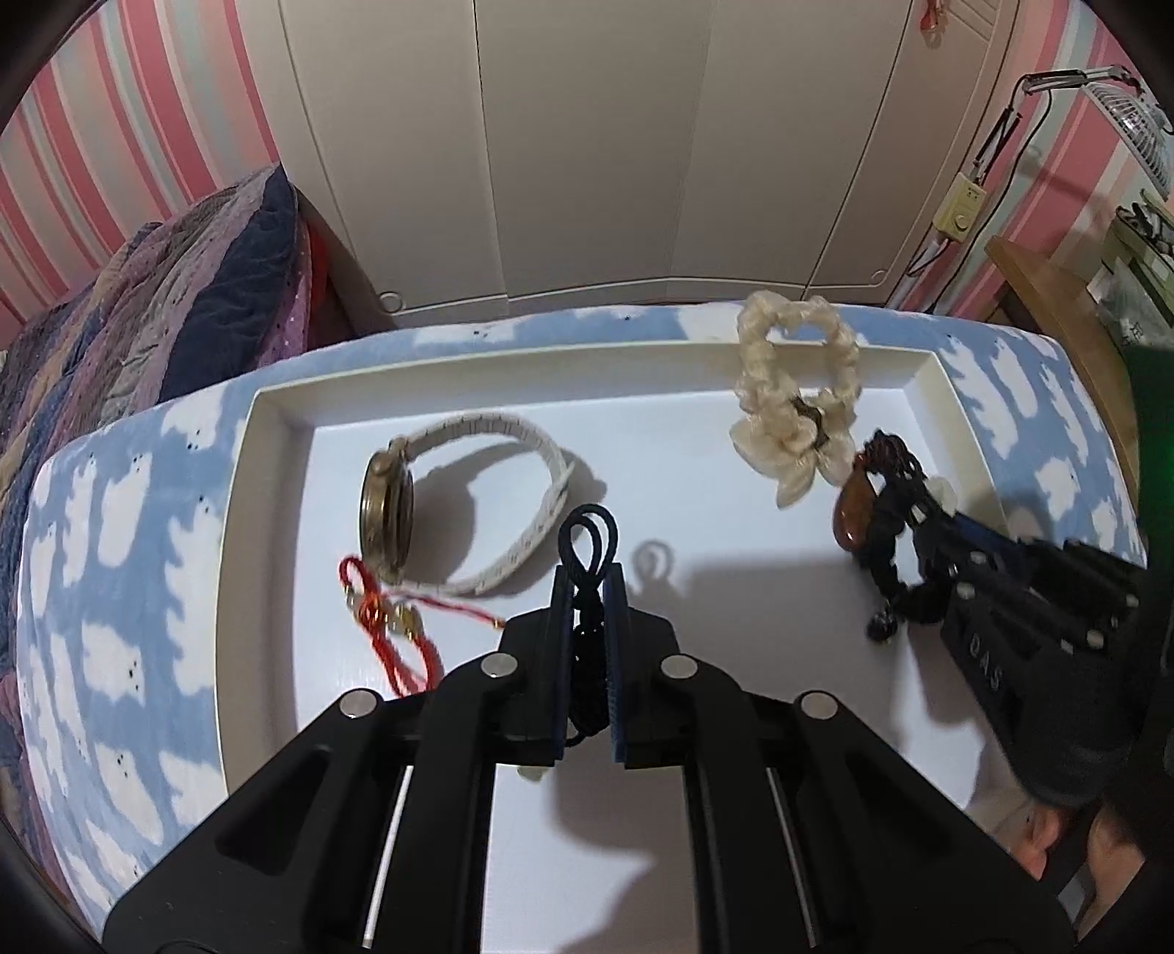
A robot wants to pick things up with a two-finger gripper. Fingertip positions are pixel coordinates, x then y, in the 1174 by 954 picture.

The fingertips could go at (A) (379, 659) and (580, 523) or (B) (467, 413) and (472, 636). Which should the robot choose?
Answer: B

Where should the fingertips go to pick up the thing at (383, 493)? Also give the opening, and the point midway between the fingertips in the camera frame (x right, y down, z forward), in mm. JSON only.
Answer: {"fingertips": [[367, 579], [578, 460]], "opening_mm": 90, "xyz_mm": [-41, 18, 158]}

